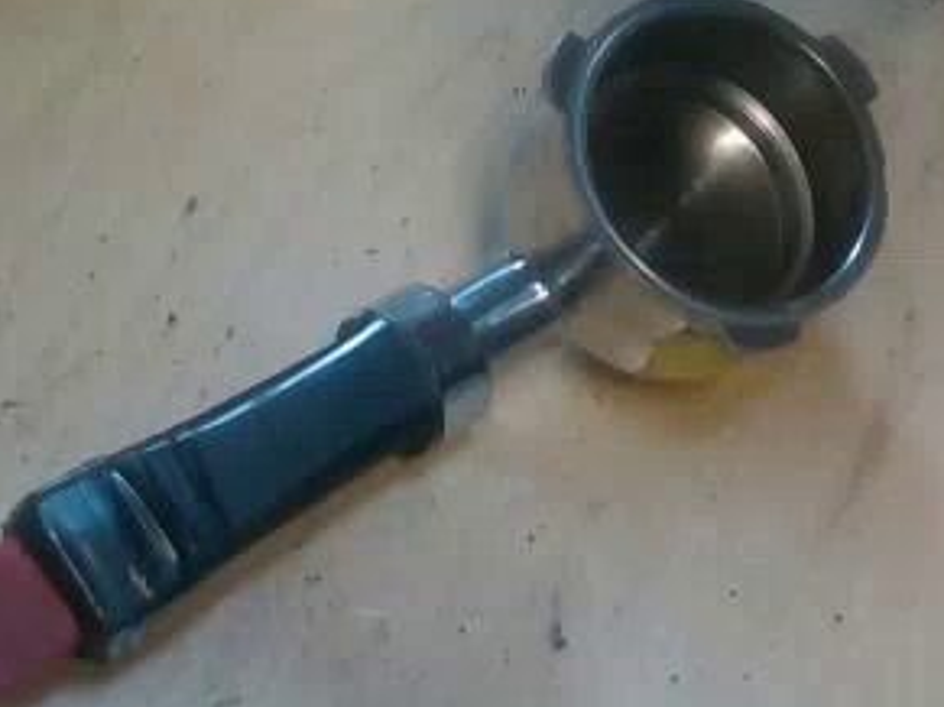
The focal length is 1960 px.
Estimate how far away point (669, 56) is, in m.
0.34
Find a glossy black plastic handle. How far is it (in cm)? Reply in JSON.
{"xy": [147, 520], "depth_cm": 30.5}
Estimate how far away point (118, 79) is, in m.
0.37
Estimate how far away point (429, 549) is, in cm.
33.2
